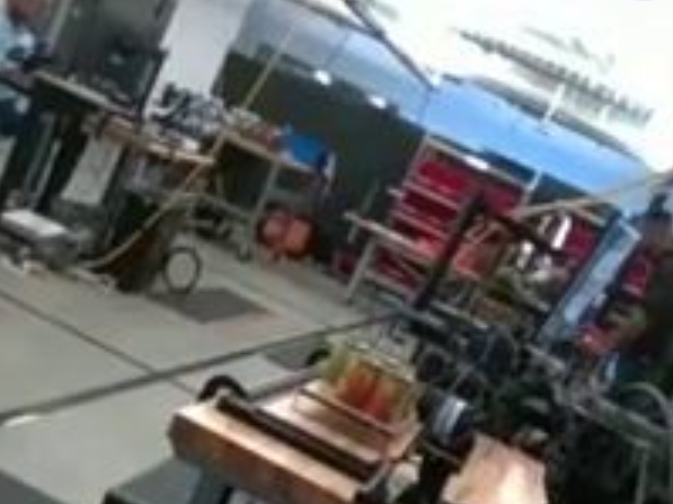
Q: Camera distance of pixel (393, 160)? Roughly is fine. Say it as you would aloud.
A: Five hundred ninety-six centimetres.
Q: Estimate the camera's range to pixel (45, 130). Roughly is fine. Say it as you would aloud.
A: Five hundred ninety-six centimetres.
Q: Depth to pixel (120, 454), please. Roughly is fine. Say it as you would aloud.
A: Three hundred eighty-five centimetres.
